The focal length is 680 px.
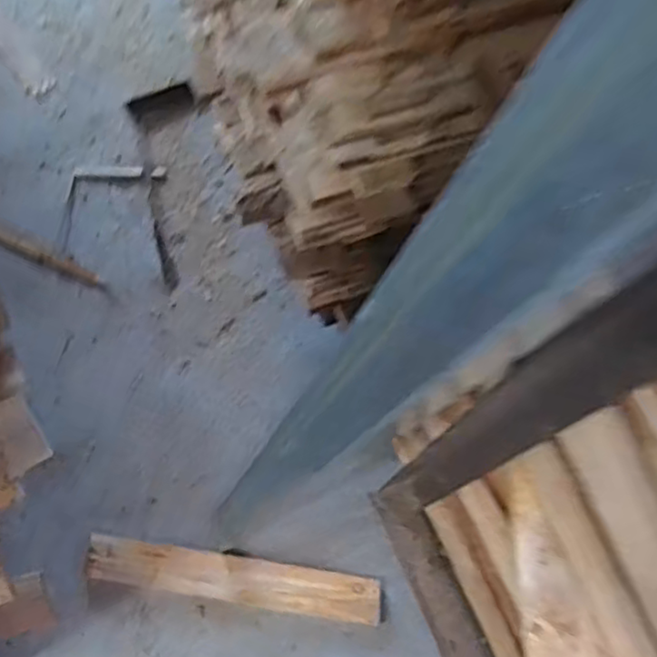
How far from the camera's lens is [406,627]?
104.9 cm

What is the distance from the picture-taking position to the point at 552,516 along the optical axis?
0.619m

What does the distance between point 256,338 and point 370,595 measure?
479mm

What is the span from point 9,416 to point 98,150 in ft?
2.664

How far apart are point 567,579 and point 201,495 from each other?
63.7 cm

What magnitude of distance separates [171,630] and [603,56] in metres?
1.042

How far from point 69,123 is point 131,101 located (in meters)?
0.132

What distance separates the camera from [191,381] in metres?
1.186

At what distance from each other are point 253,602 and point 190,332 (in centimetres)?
48.8

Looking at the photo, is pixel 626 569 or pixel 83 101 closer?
pixel 626 569

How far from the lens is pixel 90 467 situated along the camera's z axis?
109.9 cm

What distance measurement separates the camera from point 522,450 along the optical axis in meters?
0.644

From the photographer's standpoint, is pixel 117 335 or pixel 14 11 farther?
pixel 14 11

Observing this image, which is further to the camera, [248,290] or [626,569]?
[248,290]

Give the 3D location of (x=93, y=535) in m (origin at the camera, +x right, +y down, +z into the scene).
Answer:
(-0.385, 0.339, 1.034)

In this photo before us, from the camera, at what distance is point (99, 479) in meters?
1.095

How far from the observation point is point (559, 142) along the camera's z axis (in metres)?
0.205

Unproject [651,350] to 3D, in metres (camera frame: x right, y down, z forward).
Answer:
(0.194, 0.017, 0.451)

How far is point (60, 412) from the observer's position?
112.9 centimetres

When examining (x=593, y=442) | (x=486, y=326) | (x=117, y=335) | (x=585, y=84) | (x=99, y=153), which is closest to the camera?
(x=585, y=84)

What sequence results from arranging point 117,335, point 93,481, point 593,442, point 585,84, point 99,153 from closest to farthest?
point 585,84, point 593,442, point 93,481, point 117,335, point 99,153

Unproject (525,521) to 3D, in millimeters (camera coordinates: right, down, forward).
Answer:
(181, 182, 645)

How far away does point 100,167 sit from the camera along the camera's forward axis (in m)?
1.327
